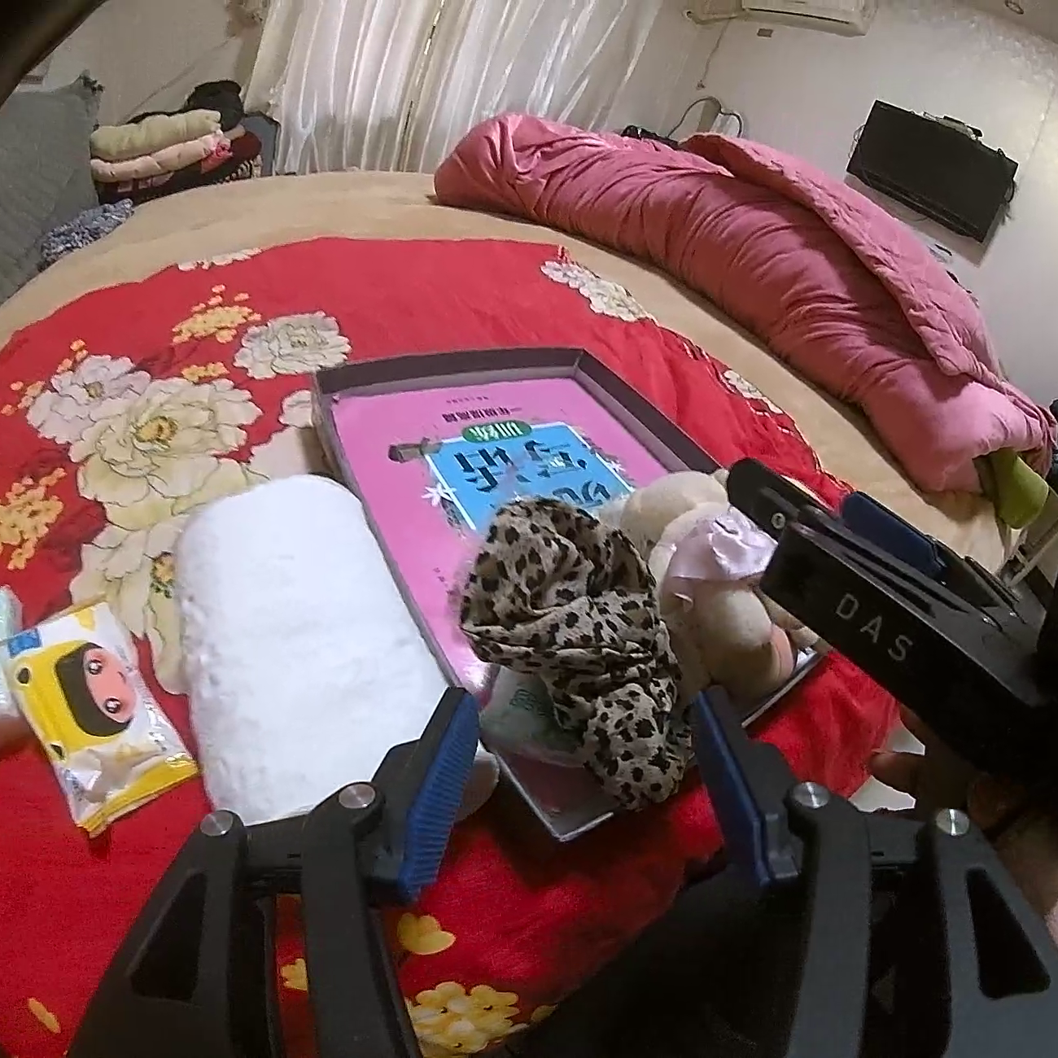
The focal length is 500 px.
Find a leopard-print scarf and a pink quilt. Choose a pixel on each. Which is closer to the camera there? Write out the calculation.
Leopard-print scarf: pixel (569, 602), depth: about 15.8 cm
Pink quilt: pixel (756, 244), depth: about 62.8 cm
Comparison: 15.8 < 62.8
Closer to the camera: leopard-print scarf
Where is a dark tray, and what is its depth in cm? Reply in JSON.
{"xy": [325, 407], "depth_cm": 24.9}
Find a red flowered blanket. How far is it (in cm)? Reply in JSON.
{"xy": [430, 293], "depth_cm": 47.4}
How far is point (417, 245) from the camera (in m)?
0.56
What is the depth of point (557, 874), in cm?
16.3
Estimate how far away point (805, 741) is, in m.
0.23
